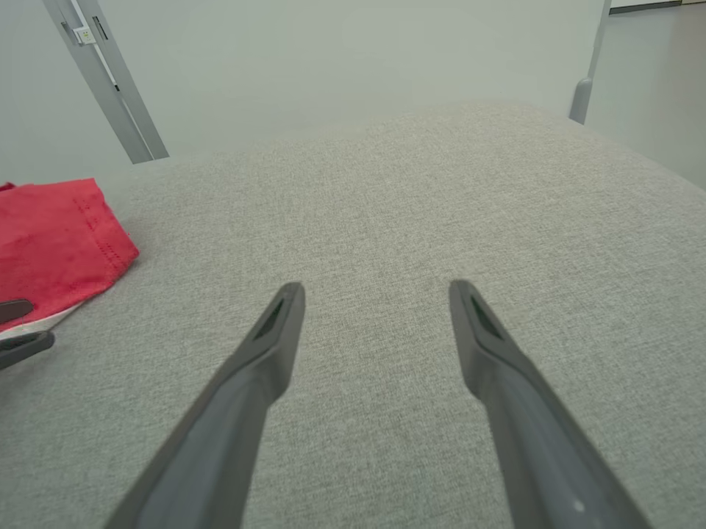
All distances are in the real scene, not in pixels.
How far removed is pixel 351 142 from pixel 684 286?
29.5 cm

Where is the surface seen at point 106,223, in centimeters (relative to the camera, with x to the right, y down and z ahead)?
(-16.5, -2.7, 24.4)

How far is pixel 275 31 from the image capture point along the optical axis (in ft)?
2.130

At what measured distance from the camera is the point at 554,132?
0.354 metres

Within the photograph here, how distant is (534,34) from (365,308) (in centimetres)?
83.1

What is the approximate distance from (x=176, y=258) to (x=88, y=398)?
0.101 m

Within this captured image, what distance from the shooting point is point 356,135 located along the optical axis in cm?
39.4

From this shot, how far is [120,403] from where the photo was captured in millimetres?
180

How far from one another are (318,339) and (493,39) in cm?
80.1

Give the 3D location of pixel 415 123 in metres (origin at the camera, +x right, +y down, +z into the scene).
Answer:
(0.070, -0.157, 0.403)

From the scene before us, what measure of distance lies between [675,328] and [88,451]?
0.956ft

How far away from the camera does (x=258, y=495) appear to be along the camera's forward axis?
148mm

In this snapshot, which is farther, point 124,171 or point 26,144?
point 26,144

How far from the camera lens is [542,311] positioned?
192 millimetres

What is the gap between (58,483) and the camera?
0.158 metres

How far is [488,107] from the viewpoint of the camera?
0.429 metres

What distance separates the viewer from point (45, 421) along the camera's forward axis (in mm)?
178

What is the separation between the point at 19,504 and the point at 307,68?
729 mm

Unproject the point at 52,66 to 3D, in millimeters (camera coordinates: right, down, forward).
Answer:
(-516, -340, 613)

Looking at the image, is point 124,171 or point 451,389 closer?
point 451,389

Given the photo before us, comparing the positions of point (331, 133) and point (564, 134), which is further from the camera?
point (331, 133)

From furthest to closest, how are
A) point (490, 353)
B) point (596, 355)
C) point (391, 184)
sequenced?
point (391, 184) → point (596, 355) → point (490, 353)

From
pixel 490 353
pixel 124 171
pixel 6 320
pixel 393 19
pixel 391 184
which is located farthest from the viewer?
pixel 393 19
